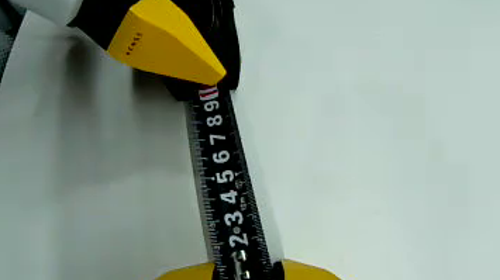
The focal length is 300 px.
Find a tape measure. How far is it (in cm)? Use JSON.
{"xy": [231, 217], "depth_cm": 11.3}
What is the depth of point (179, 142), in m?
0.16
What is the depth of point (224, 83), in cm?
15.8
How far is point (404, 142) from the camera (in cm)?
14.8
